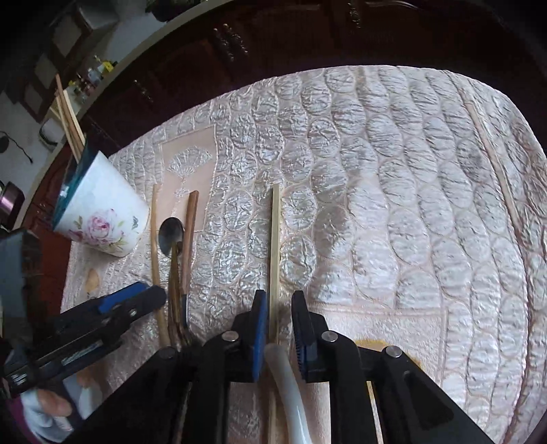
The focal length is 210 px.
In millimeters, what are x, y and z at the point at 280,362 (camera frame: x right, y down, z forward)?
(2, 75, 115)

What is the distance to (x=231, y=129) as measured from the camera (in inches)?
8.21

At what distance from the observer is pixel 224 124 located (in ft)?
0.689

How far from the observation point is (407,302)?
0.109 meters

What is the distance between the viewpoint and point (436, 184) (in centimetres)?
13.2

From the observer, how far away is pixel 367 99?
0.155 metres

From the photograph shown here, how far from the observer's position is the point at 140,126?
29.79 inches

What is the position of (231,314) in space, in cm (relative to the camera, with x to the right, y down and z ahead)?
(-3.4, 5.4, 14.6)

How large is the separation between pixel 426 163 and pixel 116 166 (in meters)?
0.467

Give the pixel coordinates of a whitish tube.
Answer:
(283,375)

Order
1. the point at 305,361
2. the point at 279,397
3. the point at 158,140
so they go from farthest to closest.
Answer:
the point at 158,140 > the point at 279,397 > the point at 305,361

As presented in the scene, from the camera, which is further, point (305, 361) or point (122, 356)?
point (122, 356)

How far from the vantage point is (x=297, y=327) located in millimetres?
88

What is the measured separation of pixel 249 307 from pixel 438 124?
233mm

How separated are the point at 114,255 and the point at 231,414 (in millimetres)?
250

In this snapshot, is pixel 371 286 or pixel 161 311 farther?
pixel 161 311

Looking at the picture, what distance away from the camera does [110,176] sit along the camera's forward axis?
0.593 feet

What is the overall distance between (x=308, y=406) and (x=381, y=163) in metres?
0.190
